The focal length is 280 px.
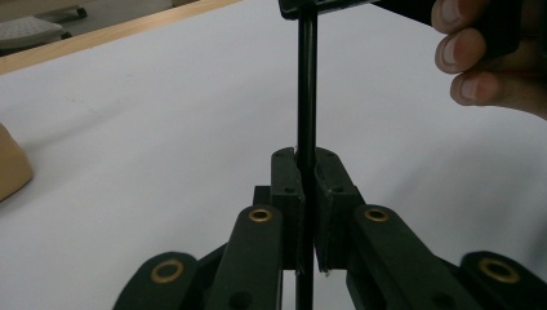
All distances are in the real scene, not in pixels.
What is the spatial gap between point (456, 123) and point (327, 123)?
126 mm

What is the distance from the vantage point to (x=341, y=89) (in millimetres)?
303

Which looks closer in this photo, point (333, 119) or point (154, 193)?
point (154, 193)

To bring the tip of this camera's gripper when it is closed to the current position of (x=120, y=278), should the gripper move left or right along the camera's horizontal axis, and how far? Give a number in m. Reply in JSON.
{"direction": "left", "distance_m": 0.105}

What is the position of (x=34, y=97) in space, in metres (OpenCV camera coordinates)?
(-0.248, -0.059, 0.287)

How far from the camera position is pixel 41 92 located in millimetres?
294

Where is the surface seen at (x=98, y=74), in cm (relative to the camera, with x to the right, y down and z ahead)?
(-20.0, -9.2, 31.6)

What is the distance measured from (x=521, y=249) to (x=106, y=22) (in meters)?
2.157

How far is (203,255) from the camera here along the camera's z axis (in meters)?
0.182

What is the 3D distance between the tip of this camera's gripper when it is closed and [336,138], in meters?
0.149

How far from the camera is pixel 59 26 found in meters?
1.500

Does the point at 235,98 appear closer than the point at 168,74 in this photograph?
Yes

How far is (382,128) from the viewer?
0.263 meters

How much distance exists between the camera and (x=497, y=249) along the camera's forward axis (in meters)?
0.186

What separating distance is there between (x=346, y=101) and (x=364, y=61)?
0.086m

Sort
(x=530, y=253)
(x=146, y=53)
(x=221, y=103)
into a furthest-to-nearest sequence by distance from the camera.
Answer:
(x=146, y=53)
(x=221, y=103)
(x=530, y=253)

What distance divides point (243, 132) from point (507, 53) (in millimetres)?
190

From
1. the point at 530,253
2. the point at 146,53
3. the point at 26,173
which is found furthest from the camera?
the point at 146,53

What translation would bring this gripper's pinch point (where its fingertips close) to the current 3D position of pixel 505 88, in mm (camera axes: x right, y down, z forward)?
(116, -43, 37)

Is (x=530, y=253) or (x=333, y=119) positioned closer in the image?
(x=530, y=253)

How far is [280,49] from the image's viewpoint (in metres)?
0.357

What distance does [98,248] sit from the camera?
0.184 m

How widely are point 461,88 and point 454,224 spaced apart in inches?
3.87

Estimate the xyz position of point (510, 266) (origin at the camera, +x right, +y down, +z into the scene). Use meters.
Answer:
(0.045, 0.021, 0.053)

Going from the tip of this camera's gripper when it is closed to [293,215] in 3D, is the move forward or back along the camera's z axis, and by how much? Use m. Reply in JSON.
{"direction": "back", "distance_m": 0.038}

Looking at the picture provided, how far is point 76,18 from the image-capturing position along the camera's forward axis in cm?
175.7

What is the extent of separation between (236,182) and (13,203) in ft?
0.542
